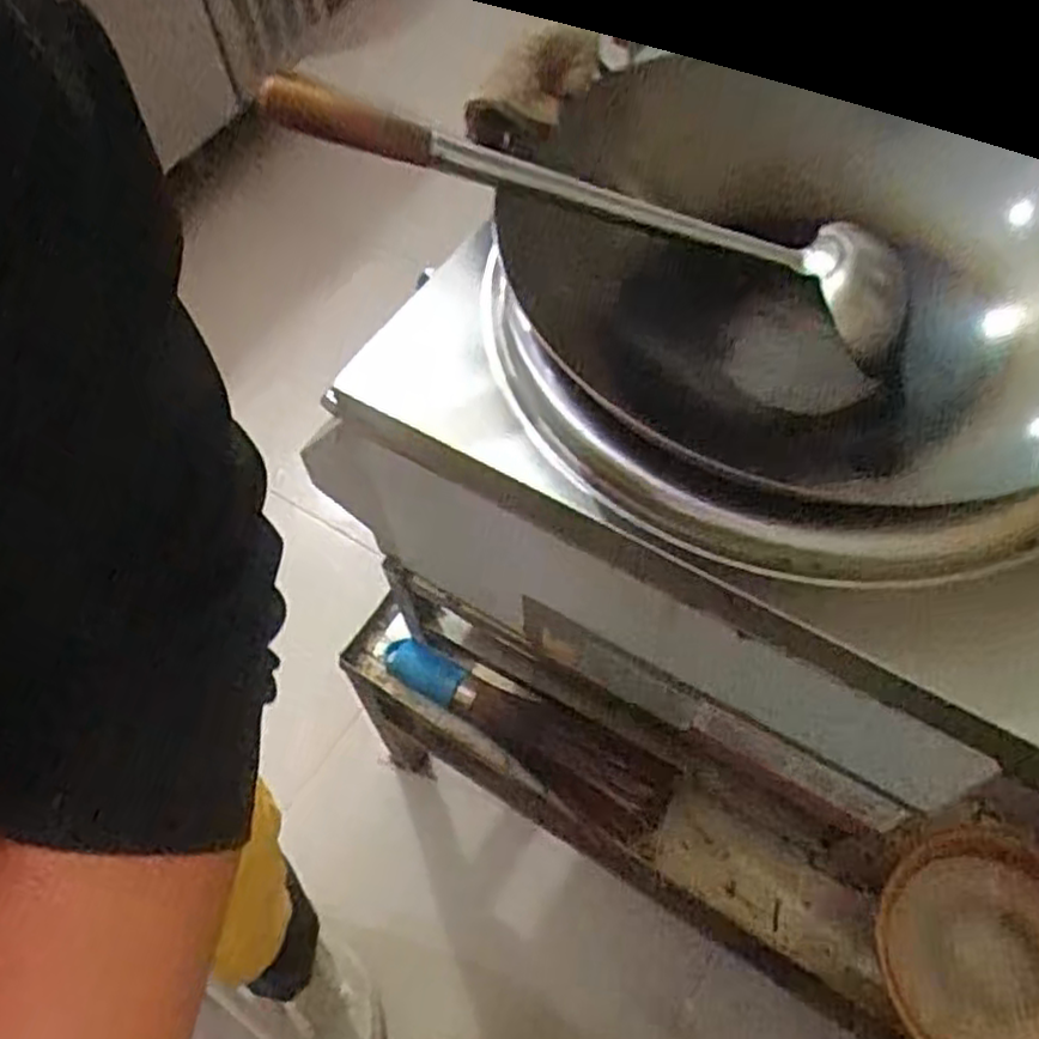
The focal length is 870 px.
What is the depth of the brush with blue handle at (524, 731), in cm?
86.8
